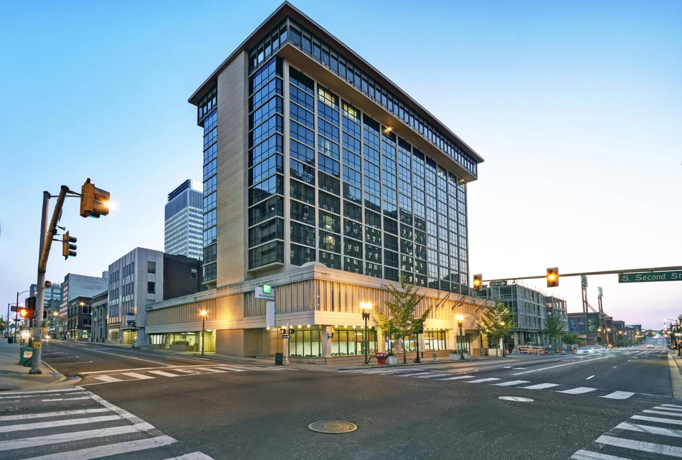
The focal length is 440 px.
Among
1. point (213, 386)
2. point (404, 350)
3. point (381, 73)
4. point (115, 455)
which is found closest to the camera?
point (115, 455)

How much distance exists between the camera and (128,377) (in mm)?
22281

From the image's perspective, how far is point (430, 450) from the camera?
839cm

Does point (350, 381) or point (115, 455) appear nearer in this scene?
point (115, 455)

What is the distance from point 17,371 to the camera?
74.8 feet

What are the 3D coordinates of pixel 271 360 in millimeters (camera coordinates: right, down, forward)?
(-7307, 13672, 45969)

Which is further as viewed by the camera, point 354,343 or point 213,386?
point 354,343

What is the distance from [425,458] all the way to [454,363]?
38951 mm

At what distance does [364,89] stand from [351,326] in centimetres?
4264

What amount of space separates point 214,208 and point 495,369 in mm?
53077

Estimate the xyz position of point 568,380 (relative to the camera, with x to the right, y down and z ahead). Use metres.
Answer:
(12.18, 8.06, 23.50)

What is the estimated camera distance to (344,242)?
69750 millimetres

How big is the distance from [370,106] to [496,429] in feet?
233

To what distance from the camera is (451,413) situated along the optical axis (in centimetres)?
1209

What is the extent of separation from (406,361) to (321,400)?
110 ft

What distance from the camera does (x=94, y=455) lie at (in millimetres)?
7926

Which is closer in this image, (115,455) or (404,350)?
(115,455)

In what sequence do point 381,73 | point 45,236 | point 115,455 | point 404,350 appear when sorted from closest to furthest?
point 115,455 → point 45,236 → point 404,350 → point 381,73

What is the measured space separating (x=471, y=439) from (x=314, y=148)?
5858 cm

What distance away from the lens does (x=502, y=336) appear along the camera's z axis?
73625 mm

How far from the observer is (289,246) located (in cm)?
5925

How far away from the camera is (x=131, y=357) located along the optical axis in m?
41.1

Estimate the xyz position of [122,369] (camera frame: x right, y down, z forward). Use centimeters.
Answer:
(-1385, 882, 2778)
